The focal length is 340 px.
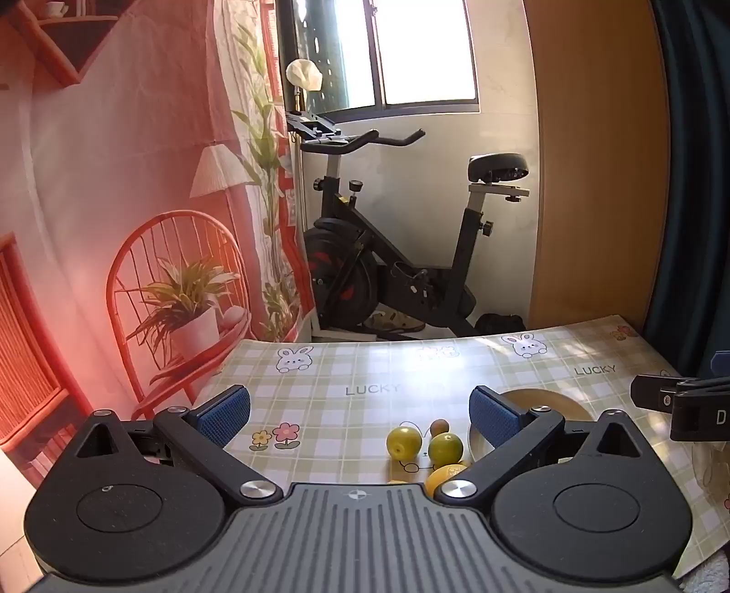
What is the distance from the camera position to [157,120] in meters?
0.553

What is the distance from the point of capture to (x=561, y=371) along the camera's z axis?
1.669 ft

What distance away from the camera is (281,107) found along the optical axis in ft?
3.367

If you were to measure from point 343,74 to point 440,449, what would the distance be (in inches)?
65.96

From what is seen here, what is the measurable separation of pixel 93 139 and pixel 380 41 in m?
1.368

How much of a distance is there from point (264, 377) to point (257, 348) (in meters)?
0.108

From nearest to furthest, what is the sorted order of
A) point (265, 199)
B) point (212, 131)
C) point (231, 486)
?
point (231, 486), point (212, 131), point (265, 199)

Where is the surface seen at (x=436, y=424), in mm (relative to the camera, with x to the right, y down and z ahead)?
(106, 156, 435)

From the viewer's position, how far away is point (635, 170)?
1.578ft

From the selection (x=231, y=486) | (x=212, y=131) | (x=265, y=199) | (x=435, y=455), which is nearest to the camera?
(x=231, y=486)

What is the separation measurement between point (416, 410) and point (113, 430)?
46.0 cm

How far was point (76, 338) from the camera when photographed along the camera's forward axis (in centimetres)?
44.4

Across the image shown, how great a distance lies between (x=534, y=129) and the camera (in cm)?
101.3

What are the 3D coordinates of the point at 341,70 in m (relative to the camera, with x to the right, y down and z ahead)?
(-0.084, -1.176, 1.390)

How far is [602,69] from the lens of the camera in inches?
16.64

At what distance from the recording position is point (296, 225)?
1274 millimetres

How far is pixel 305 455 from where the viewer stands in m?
0.433

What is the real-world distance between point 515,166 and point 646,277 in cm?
46.8

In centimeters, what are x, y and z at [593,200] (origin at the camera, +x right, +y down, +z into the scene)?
(49.3, -22.4, 56.5)

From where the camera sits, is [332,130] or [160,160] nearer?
[160,160]

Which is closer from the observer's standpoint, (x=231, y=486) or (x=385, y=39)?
(x=231, y=486)

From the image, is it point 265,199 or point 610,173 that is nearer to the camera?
point 610,173

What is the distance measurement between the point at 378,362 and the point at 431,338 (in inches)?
34.64
